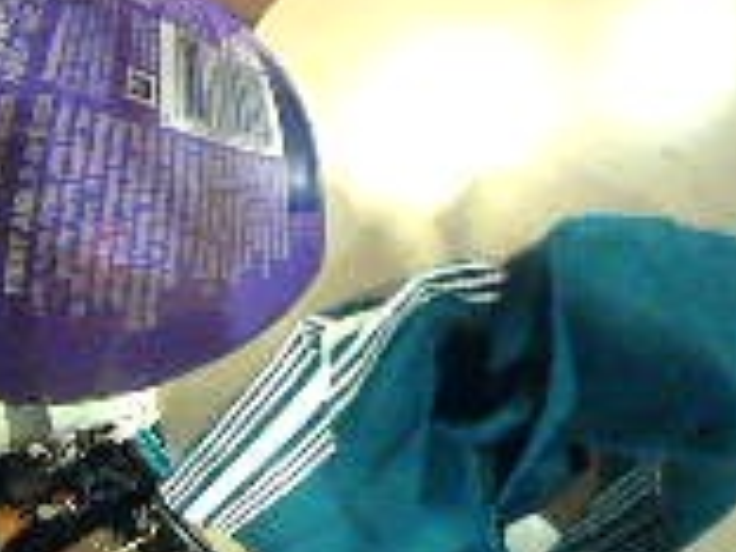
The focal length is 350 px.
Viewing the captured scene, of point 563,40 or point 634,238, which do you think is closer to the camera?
point 634,238

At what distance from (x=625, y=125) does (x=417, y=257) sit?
0.521 ft

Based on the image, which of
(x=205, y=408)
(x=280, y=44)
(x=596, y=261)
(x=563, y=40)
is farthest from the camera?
(x=205, y=408)

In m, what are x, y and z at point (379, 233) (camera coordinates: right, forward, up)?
(0.008, 0.228, 0.026)

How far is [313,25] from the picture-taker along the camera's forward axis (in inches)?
8.48

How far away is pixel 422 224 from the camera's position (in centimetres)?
22.3

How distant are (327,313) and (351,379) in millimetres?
53

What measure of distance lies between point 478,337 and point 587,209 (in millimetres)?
109

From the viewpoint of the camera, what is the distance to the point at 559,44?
18.8 cm

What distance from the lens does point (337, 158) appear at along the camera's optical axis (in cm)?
22.7

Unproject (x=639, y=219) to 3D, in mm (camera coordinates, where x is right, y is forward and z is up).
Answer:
(145, 170, 15)

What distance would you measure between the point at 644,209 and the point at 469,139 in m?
0.123

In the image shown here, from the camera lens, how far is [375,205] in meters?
0.226

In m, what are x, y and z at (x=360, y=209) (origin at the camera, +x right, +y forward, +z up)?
(-0.004, 0.229, 0.041)

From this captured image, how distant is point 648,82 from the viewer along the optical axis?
0.182 metres

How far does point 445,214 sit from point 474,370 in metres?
0.094

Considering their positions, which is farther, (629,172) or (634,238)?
(629,172)

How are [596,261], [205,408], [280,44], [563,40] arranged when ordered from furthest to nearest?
1. [205,408]
2. [280,44]
3. [563,40]
4. [596,261]

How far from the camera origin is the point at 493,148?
0.682 ft

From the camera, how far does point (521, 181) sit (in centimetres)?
20.8

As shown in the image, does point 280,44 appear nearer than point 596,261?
No

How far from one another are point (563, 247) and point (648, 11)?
20.5cm

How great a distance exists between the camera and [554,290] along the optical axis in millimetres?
137
